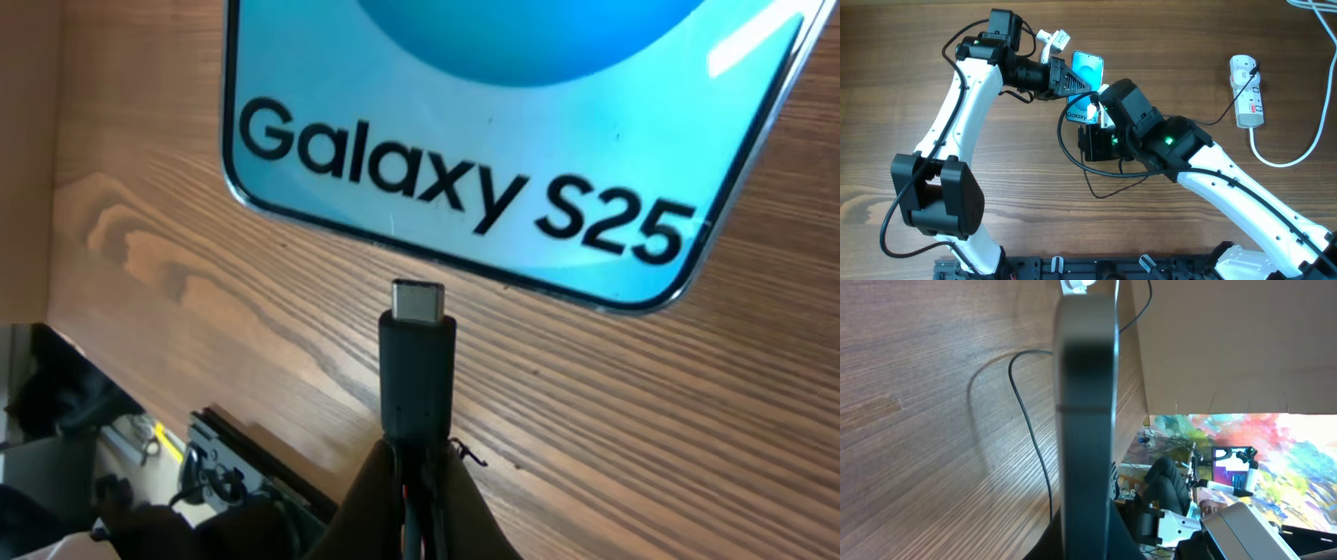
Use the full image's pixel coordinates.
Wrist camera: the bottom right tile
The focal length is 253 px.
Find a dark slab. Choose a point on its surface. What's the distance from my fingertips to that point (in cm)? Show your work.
Where the fingertips would meet: at (1086, 509), depth ≈ 9.5 cm
Dark slab: at (1088, 397), depth ≈ 4.9 cm
Ahead = object depth − fingertip depth = 4.9 − 9.5 = -4.6 cm
Right of the fingertips ≈ 0.1 cm
Down from the fingertips ≈ -3.8 cm
Total distance = √(ahead² + right² + down²) = √((-4.6)² + 0.1² + (-3.8)²) = 6.0 cm
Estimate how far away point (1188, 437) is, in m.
2.360
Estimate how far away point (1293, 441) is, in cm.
192.5
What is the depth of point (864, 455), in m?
0.215
